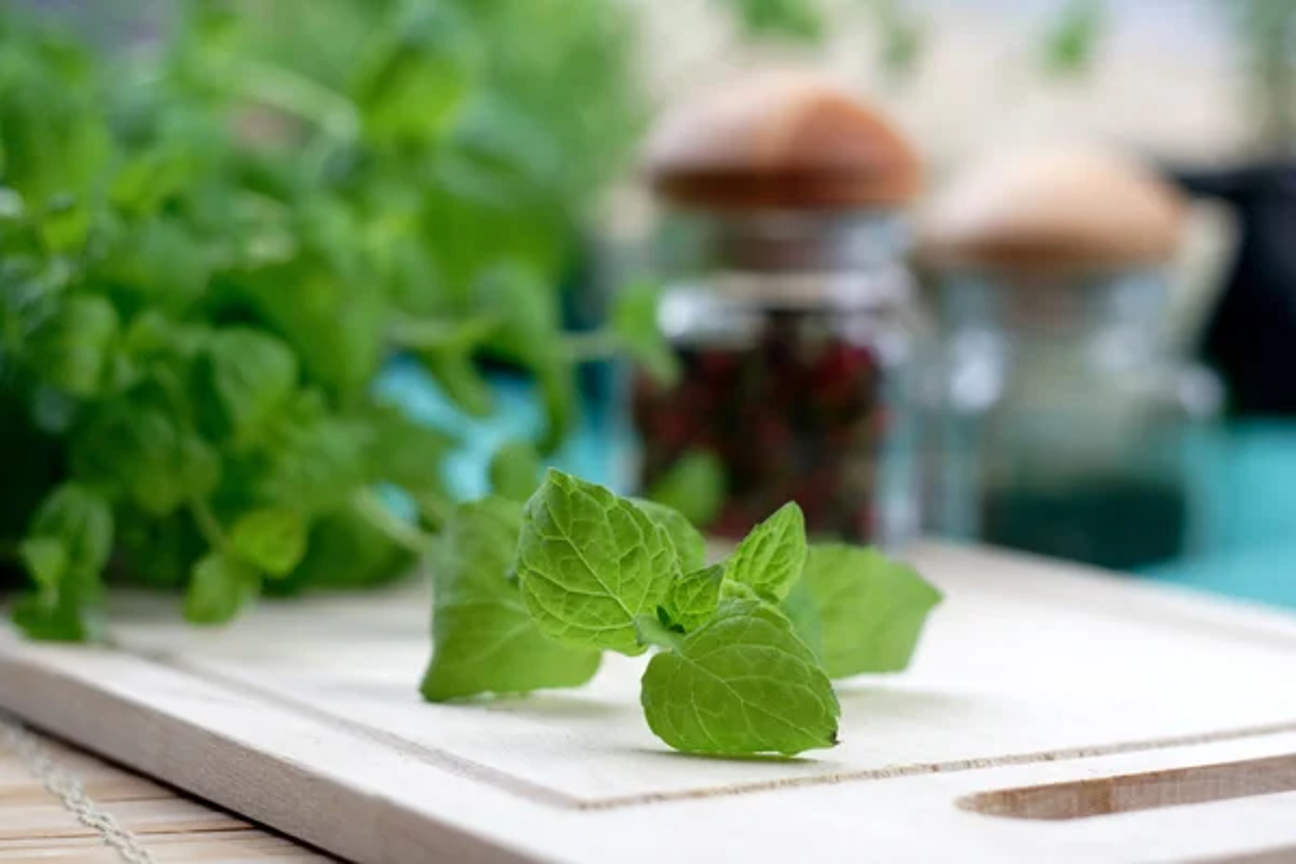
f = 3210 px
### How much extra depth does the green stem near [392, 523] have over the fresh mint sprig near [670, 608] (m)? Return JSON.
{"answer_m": 0.110}

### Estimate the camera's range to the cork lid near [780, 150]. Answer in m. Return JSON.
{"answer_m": 0.604}

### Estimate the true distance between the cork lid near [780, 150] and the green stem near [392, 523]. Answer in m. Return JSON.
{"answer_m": 0.123}

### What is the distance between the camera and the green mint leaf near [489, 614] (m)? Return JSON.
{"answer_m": 0.442}

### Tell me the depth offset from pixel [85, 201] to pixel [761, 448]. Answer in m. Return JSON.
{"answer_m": 0.109}

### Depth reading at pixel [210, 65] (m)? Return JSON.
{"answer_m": 0.588}

